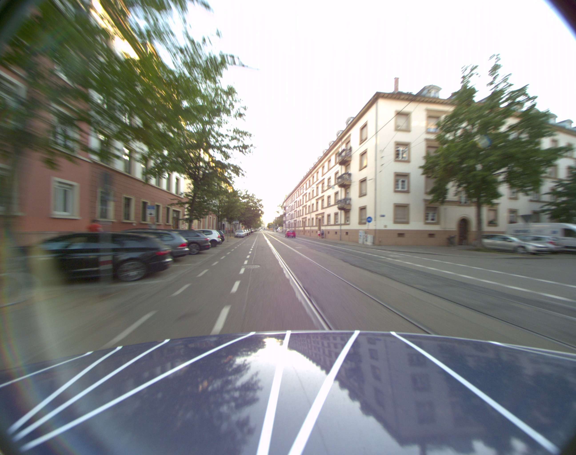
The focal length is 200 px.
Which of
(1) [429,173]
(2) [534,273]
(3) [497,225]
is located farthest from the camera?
(3) [497,225]

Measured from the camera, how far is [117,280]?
5.72m

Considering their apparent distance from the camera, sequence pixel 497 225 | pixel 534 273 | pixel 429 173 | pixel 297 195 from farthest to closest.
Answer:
1. pixel 297 195
2. pixel 497 225
3. pixel 429 173
4. pixel 534 273

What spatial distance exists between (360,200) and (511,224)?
14191 mm

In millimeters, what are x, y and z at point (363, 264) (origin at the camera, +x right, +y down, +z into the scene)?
(3591, 1681, 9844)

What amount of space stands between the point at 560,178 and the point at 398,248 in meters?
29.0

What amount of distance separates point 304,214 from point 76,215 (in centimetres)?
4639

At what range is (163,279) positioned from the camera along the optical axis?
6905mm

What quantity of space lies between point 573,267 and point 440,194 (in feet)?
27.3

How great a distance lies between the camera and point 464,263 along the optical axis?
1064 centimetres

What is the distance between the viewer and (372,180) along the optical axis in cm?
2126

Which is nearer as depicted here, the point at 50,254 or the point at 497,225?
the point at 50,254

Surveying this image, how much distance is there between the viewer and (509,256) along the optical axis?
45.1 feet

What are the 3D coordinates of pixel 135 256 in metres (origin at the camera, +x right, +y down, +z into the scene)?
(-4.56, 0.80, 6.01)

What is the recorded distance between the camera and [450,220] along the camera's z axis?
840 inches

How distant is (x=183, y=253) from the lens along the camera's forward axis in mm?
9309

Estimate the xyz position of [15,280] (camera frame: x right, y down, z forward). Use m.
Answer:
(-5.22, 0.97, 3.85)

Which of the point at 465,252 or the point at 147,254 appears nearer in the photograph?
the point at 147,254

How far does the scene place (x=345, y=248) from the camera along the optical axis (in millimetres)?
17589

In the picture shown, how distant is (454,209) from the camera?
21.4 meters

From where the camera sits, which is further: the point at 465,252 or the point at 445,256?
the point at 465,252

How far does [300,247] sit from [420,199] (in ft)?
44.7

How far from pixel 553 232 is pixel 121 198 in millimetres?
34169
